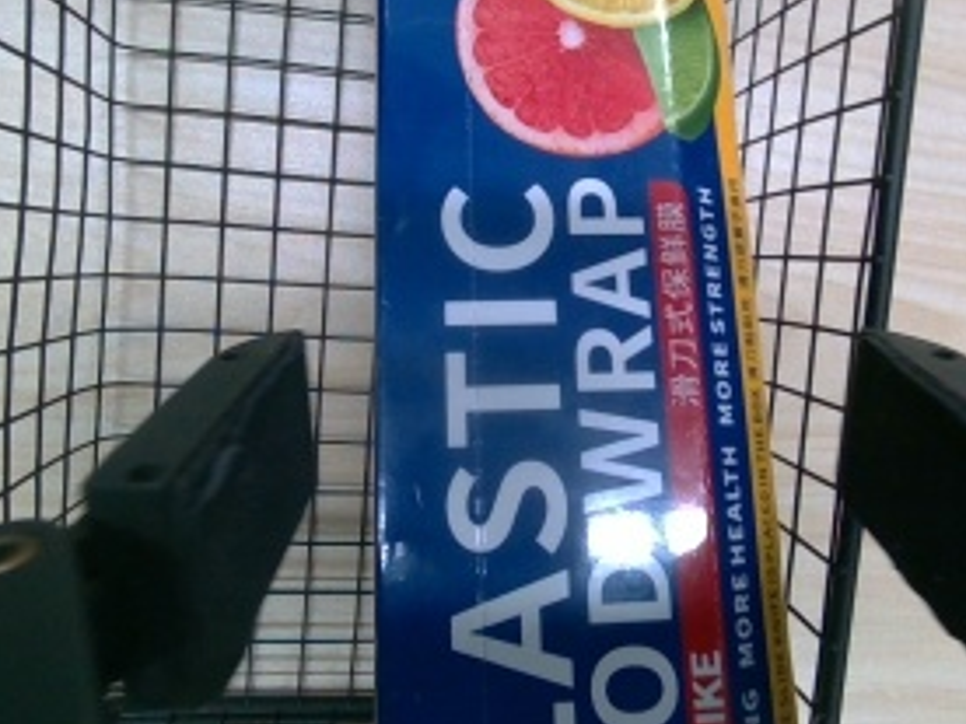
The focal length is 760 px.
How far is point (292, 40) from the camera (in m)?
0.181
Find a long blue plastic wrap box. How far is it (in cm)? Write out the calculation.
Pixel: (558, 344)
Edges: (376, 328), (757, 328)
Size in the image = 757 - 376 = 381 px
Actual size ≈ 4.8 cm
Distance = focal length × actual size / size in the image = 760 × 4.8 / 381 = 9.6 cm
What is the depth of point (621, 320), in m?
0.095
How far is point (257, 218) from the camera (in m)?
0.185
